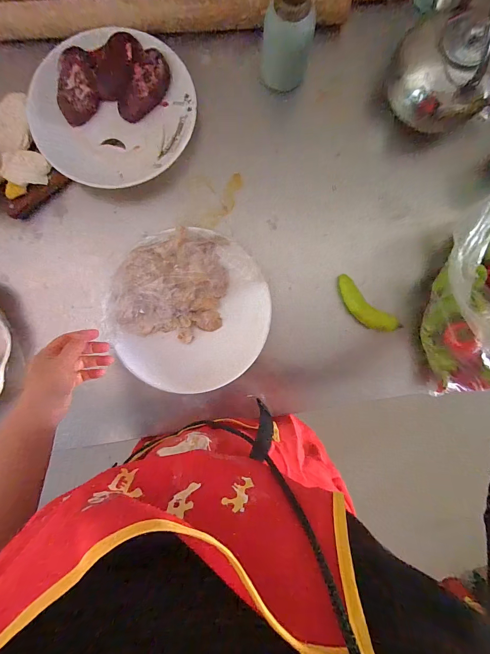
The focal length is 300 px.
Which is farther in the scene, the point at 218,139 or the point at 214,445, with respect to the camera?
the point at 218,139

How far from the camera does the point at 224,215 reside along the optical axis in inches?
20.39

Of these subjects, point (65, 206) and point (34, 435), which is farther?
point (65, 206)

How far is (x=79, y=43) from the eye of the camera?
477mm

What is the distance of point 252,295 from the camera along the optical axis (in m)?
0.493

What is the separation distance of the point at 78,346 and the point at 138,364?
0.350 ft

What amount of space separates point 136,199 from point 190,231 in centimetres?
11.9

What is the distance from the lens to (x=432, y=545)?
0.439m

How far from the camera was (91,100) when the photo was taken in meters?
0.484

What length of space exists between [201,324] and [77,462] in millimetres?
332

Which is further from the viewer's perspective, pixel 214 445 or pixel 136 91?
pixel 136 91

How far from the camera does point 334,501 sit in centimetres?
22.1

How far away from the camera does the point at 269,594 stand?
6.20 inches

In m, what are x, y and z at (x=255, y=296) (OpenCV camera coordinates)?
(0.017, -0.050, 0.494)

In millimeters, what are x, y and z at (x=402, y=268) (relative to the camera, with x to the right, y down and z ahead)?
(272, -102, 518)

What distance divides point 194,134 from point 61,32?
266mm

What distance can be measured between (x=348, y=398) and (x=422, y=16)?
23.81 inches

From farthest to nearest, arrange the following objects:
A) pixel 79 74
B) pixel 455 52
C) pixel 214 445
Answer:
pixel 79 74, pixel 455 52, pixel 214 445

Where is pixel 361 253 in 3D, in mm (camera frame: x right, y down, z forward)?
(201, -127, 519)

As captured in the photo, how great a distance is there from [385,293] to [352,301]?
0.068m

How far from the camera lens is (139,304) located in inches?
18.73

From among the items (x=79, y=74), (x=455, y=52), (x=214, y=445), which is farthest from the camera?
(x=79, y=74)

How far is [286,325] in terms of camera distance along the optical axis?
1.737 ft
